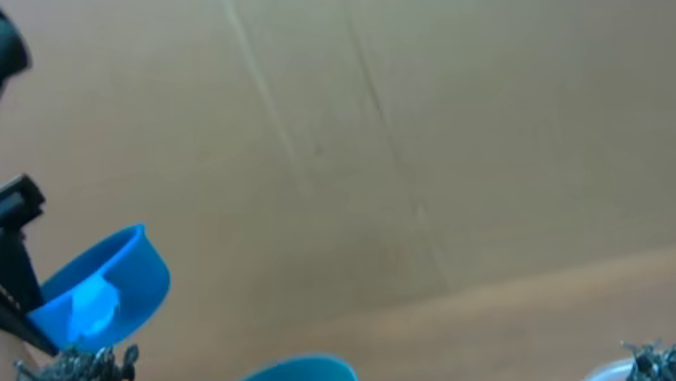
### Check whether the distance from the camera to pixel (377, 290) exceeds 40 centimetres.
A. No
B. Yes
B

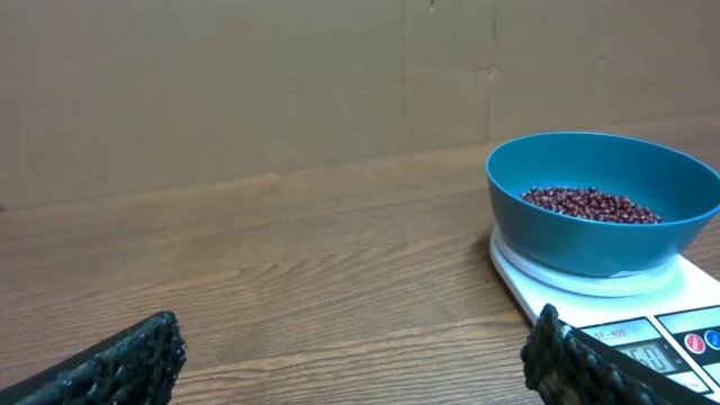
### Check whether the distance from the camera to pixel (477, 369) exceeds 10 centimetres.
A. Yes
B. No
A

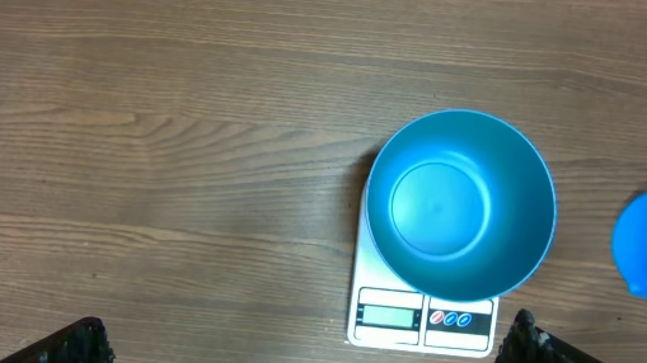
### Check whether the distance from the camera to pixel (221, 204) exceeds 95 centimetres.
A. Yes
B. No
B

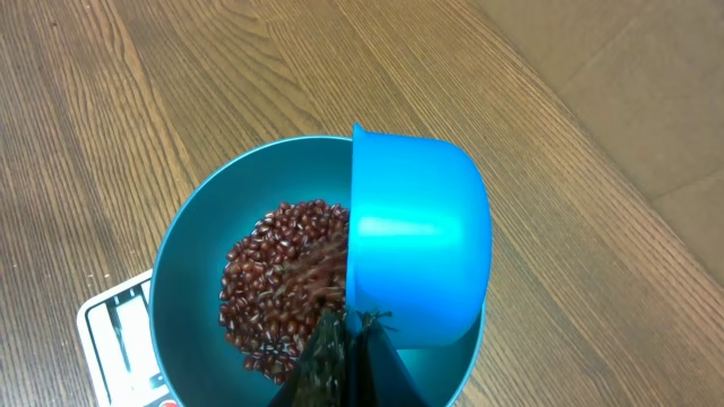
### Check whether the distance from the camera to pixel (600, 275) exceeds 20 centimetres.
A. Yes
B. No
A

